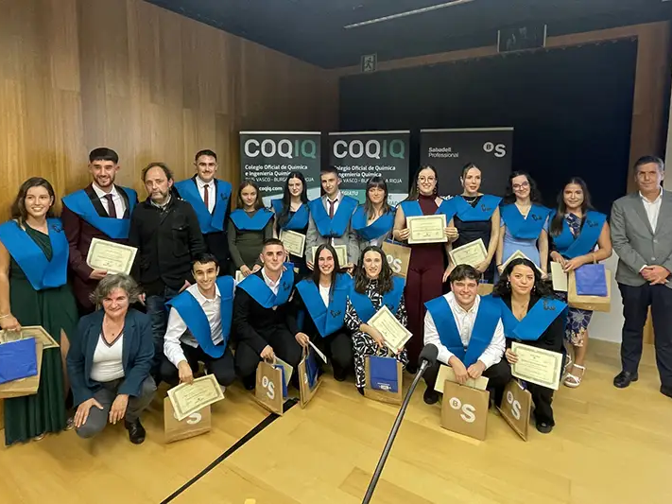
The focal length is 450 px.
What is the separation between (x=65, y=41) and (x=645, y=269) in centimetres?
384

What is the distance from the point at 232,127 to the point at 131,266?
1.96m

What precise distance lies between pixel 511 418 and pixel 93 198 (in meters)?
2.73

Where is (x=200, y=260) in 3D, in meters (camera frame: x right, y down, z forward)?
(-0.79, 0.05, 2.68)

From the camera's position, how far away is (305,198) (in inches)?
141

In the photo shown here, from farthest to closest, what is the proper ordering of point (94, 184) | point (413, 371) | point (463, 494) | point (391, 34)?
point (391, 34) → point (413, 371) → point (94, 184) → point (463, 494)

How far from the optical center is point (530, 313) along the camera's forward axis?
2556 millimetres

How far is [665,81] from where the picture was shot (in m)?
3.62

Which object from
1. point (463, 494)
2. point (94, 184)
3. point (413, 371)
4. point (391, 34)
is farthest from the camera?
point (391, 34)

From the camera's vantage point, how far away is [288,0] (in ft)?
10.7

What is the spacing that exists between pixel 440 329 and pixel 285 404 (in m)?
1.06

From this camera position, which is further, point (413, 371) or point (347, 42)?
point (347, 42)

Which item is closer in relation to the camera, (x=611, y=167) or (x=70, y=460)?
(x=70, y=460)

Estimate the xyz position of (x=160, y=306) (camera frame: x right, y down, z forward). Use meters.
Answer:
(-1.11, 0.35, 2.89)

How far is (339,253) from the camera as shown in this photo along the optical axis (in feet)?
10.6

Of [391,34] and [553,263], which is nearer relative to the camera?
[553,263]

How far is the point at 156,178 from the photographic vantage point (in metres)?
2.77

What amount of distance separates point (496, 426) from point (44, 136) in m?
3.13

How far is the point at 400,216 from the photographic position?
3.20 metres

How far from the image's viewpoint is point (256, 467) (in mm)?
2247

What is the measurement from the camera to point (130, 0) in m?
3.20

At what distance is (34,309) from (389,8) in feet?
10.3

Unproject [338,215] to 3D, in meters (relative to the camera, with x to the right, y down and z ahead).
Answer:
(0.02, -0.27, 3.37)
